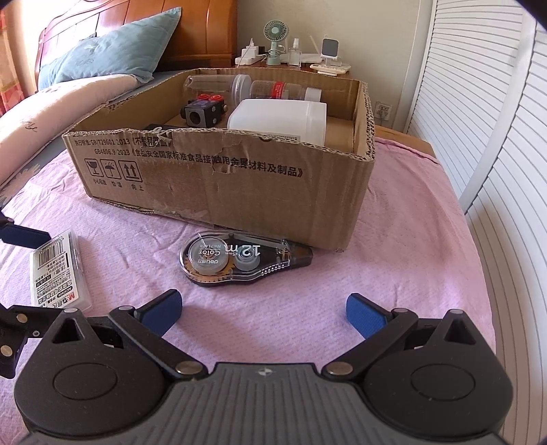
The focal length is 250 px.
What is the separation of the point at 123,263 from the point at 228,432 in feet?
0.543

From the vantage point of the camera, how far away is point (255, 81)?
296mm

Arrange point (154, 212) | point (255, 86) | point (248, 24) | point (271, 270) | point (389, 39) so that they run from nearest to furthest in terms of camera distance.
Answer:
1. point (271, 270)
2. point (154, 212)
3. point (255, 86)
4. point (389, 39)
5. point (248, 24)

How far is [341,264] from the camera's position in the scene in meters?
0.171

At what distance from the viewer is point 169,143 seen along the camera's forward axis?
0.142m

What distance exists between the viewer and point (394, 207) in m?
0.216

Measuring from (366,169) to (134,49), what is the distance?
109.3cm

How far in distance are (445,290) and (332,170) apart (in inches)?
4.97

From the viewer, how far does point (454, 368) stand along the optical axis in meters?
0.047

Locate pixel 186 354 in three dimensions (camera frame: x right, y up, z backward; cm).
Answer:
(-2.1, -3.2, -6.0)

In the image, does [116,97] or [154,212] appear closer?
[154,212]

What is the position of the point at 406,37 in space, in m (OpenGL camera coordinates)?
(0.629, 0.882, -0.753)

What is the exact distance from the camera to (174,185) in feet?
0.547

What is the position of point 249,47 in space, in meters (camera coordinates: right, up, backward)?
(-0.066, 0.729, -0.798)

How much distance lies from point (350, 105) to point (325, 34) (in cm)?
92.9

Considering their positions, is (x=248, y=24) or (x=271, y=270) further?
(x=248, y=24)

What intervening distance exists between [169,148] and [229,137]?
1.72 inches

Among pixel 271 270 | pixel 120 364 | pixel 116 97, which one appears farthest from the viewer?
pixel 116 97

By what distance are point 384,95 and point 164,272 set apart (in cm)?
126.6

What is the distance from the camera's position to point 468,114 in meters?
0.476

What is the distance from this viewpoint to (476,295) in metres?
0.145

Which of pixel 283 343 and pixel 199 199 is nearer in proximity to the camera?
pixel 283 343

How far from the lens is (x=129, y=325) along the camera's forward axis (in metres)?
0.072
